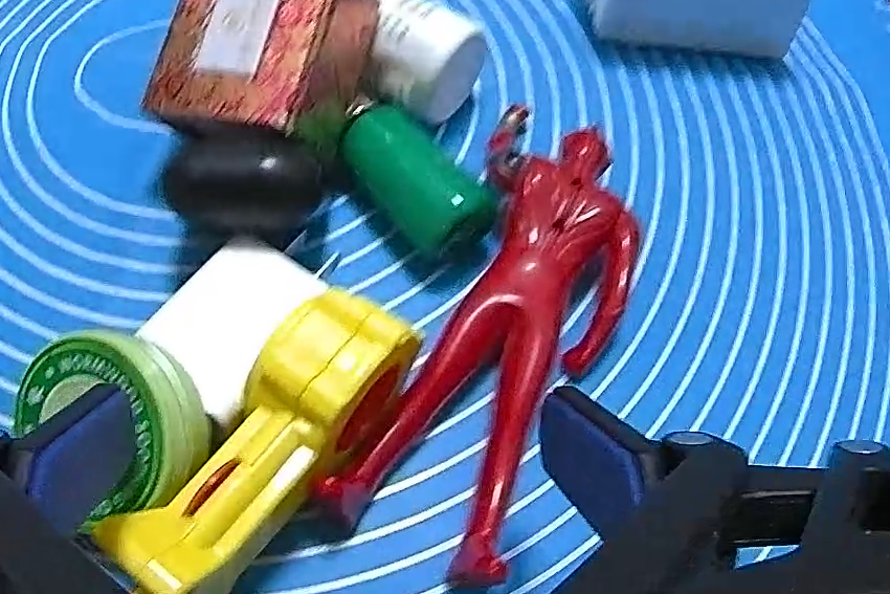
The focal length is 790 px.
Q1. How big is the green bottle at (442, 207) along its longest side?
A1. Around 52 mm.

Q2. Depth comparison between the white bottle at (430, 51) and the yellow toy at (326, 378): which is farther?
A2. The white bottle.

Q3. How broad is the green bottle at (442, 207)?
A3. Around 25 mm.

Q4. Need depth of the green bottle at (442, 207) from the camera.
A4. Around 218 mm.

